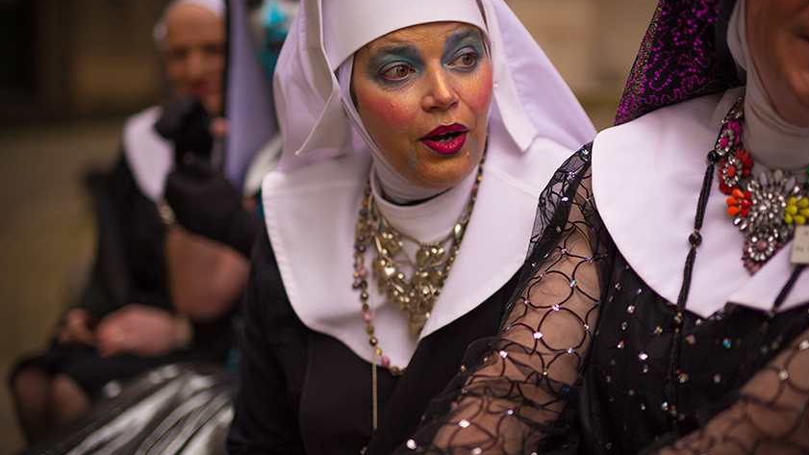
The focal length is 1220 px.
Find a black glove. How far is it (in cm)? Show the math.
Location: (211, 206)
Edge pixels: (170, 171), (253, 242)
Size in pixels = sqrt((253 - 170)^2 + (242 - 171)^2) = 109 px
Physical size: about 15.4 cm
Depth = focal length * physical size / size in pixels = 1220 * 15.4 / 109 = 172.4 cm
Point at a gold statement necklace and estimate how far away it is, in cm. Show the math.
Location: (399, 269)
Edge pixels: (374, 427), (482, 156)
Size in pixels = sqrt((482 - 374)^2 + (427 - 156)^2) = 292 px
Physical size: about 29.4 cm
Depth = focal length * physical size / size in pixels = 1220 * 29.4 / 292 = 122.8 cm
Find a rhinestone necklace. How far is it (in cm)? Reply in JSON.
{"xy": [783, 207], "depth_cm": 97.3}
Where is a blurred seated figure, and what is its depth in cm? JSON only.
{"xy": [141, 249], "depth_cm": 210.4}
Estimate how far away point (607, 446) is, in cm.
103.8
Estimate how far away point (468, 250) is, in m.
1.19
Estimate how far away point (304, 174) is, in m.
1.30
